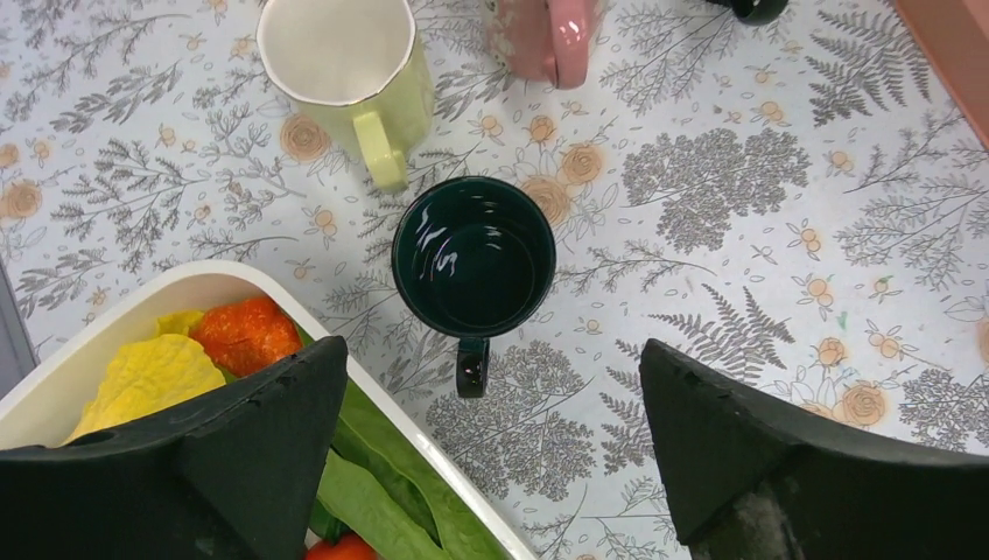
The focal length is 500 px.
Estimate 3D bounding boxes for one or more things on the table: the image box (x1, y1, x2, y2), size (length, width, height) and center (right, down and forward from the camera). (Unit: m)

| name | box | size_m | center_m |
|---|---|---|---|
| dark green mug | [391, 176, 556, 398] | [0.107, 0.089, 0.079] | [-0.005, 0.001, 0.312] |

